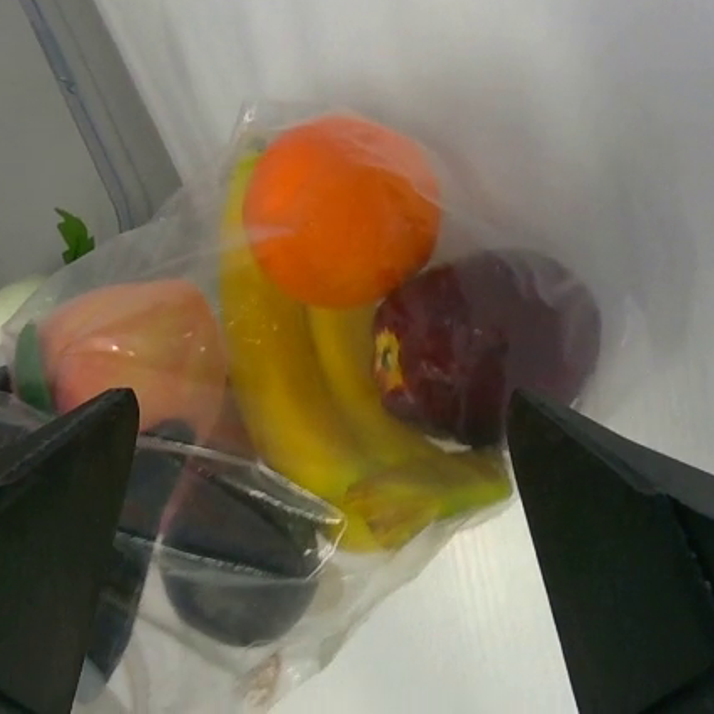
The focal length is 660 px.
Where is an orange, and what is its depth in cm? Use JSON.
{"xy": [341, 214], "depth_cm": 23.3}
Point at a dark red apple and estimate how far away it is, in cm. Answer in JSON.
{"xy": [486, 326], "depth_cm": 22.5}
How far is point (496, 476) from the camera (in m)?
0.215
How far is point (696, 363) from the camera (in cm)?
26.2
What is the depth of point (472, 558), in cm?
31.2
